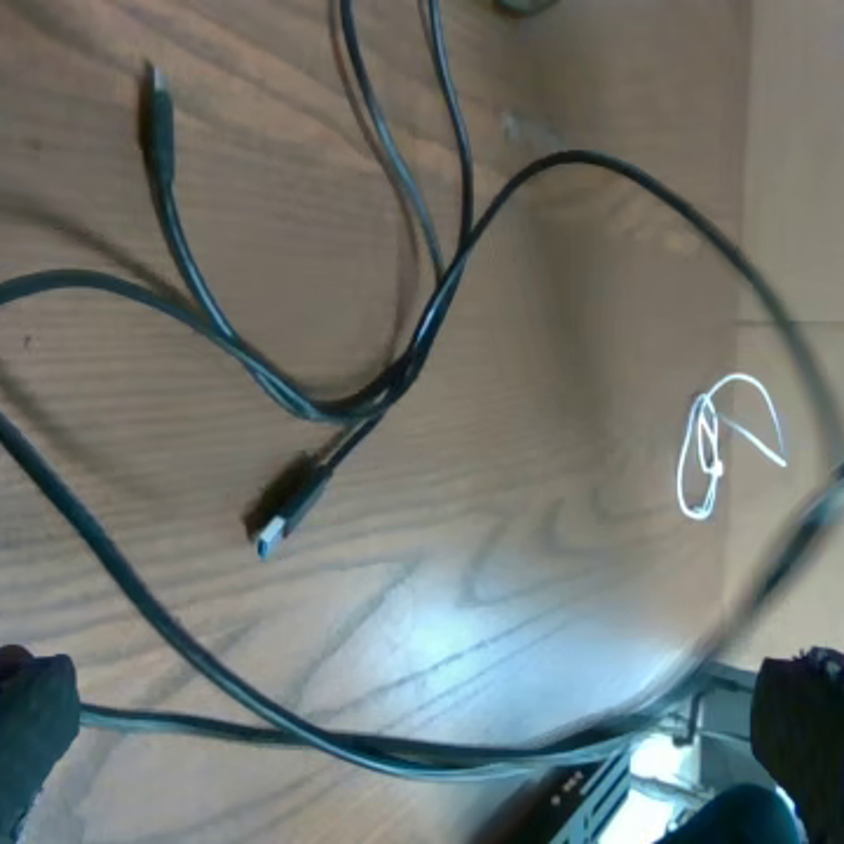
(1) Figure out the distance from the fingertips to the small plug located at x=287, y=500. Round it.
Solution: 21 cm
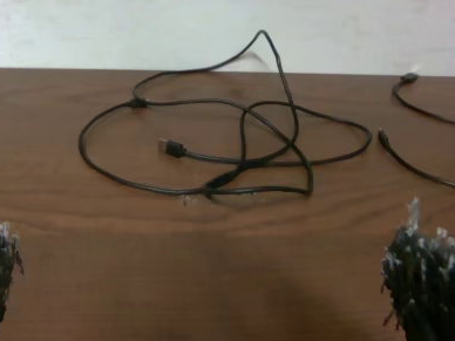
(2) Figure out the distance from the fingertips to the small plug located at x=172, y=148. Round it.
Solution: 32 cm
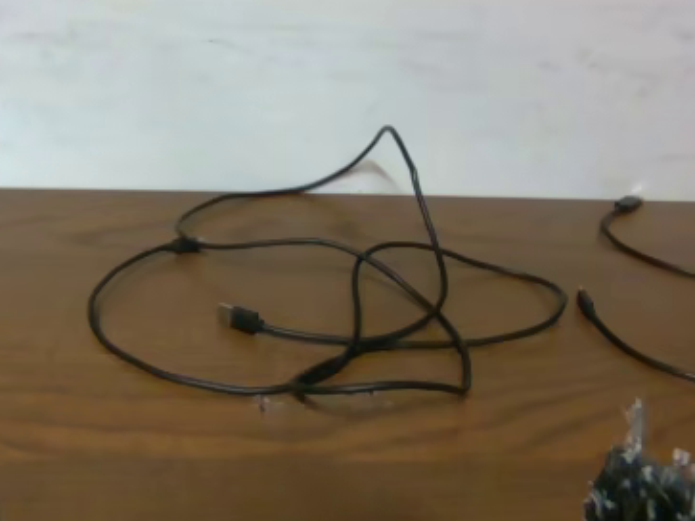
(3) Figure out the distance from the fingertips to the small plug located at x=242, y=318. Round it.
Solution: 32 cm
